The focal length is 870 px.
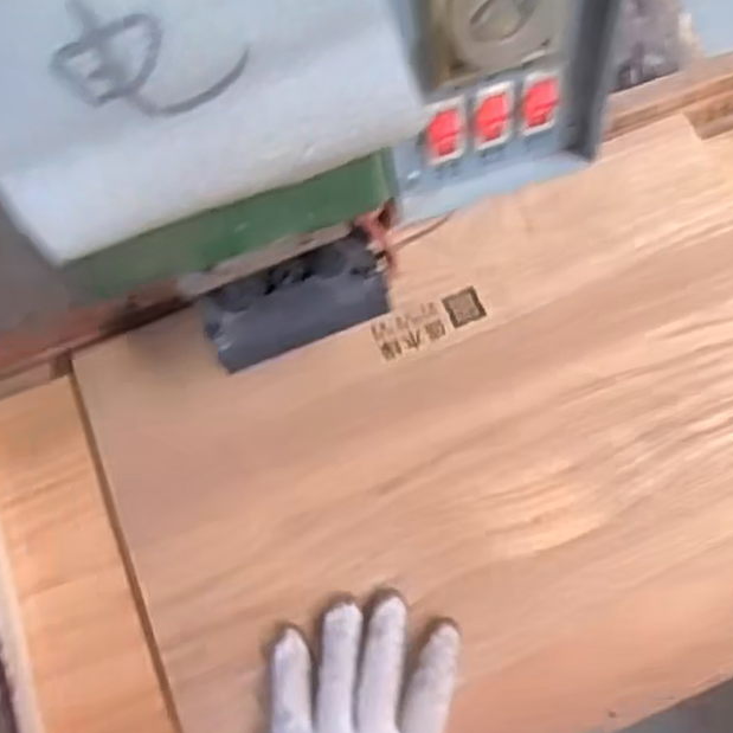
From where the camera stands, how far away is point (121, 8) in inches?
9.04

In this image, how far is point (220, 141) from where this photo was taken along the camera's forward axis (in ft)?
0.89

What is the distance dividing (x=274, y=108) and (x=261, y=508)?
0.989 ft

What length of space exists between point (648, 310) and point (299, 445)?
229 millimetres

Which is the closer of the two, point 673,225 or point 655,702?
point 655,702

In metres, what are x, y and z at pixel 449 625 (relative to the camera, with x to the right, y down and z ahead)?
(0.045, 0.142, 0.466)

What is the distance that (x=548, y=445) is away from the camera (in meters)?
0.51

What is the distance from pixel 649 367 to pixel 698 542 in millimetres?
110

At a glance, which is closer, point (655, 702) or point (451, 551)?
point (655, 702)

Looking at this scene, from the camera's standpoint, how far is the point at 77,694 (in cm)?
51.3

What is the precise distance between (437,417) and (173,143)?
292 mm

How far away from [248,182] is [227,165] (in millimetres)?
12

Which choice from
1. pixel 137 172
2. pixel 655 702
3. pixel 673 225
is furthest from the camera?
pixel 673 225

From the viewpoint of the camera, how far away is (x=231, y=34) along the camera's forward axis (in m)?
0.24

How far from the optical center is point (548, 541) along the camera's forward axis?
1.589 feet

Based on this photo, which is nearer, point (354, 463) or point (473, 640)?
point (473, 640)

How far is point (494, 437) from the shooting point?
0.52 m

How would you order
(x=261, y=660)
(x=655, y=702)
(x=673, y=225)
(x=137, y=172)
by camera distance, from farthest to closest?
1. (x=673, y=225)
2. (x=261, y=660)
3. (x=655, y=702)
4. (x=137, y=172)

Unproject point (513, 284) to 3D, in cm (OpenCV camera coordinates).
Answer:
(9.4, -5.1, 55.2)

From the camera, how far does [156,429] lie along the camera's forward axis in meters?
0.55

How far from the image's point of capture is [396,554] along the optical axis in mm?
496

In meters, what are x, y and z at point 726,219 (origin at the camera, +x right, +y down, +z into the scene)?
(0.228, -0.093, 0.539)

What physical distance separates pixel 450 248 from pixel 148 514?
0.25 metres
